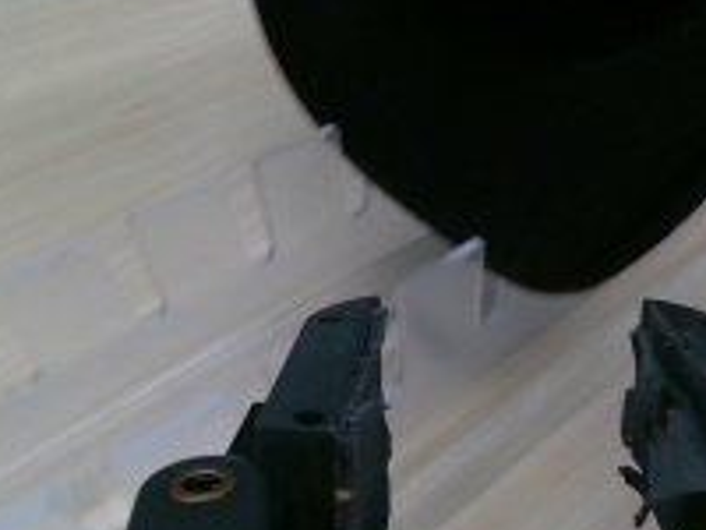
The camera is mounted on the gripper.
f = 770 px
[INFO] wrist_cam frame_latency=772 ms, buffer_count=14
i need the depth for the point at 139,256 approximately 22.6 cm
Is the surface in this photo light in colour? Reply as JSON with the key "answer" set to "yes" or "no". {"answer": "yes"}
how far away is the surface at 379,44 from the camera in this shot approximately 21.4 cm
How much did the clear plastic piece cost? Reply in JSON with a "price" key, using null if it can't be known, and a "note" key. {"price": null, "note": "The photo can't show what it cost."}
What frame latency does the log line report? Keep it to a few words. 772 ms
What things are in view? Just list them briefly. Gripper jaws, a black rounded object, a clear plastic piece, a pale surface
